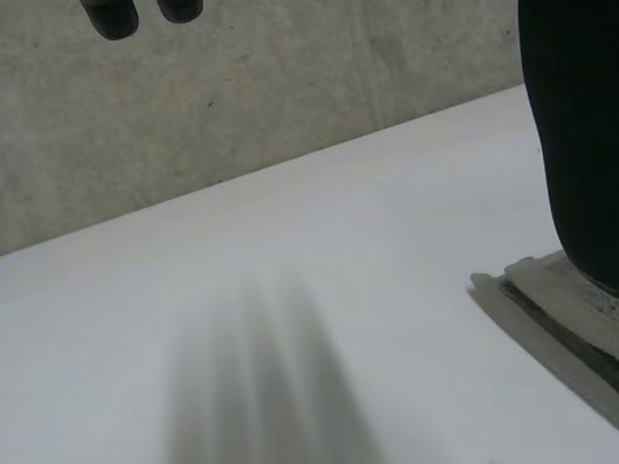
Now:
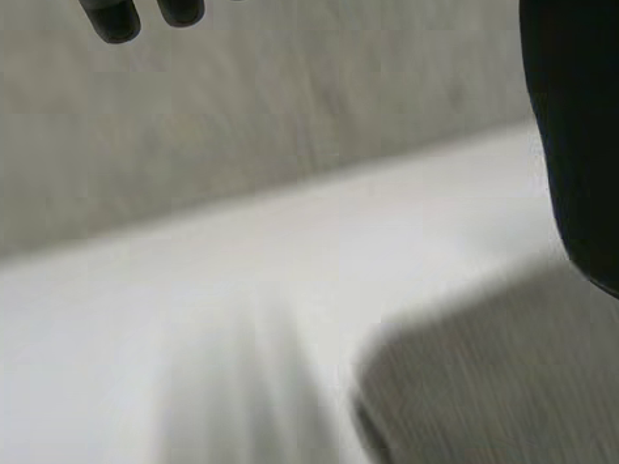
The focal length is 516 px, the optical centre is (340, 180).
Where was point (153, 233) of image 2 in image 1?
[223, 193]
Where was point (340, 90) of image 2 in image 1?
[396, 42]
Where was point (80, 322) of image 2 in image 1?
[175, 269]
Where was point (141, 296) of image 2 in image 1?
[230, 243]
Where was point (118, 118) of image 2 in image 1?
[181, 81]
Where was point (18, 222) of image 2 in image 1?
[91, 191]
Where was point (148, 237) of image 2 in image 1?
[219, 197]
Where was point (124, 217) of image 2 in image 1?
[192, 181]
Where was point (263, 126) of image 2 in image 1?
[322, 81]
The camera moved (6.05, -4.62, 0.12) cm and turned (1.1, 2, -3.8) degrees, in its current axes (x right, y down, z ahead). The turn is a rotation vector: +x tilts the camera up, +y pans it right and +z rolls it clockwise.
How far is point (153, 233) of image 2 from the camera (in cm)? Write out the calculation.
Same point in image 1: (223, 193)
Lens distortion: small
Corrected for the turn = (223, 193) rotated by (-1.1, -2, 3.8) degrees = (203, 195)
Shift in x = 203 - 153 = 50 px
Pixels from centre = 203 - 340 = -137 px
Depth = (focal length * move right - pixels from centre * move ahead) / shift = (516 * 6.05 - (-137) * 0.12) / 50 = (3121.8 - (-16.44)) / 50 = 3138.24 / 50 = 62.8 cm
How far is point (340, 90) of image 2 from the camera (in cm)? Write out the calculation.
Same point in image 1: (396, 42)
Lens distortion: small
Corrected for the turn = (396, 42) rotated by (-1.1, -2, 3.8) degrees = (386, 56)
Shift in x = 386 - 340 = 46 px
Pixels from centre = 386 - 340 = 46 px
Depth = (focal length * move right - pixels from centre * move ahead) / shift = (516 * 6.05 - 46 * 0.12) / 46 = (3121.8 - 5.52) / 46 = 3116.28 / 46 = 67.7 cm
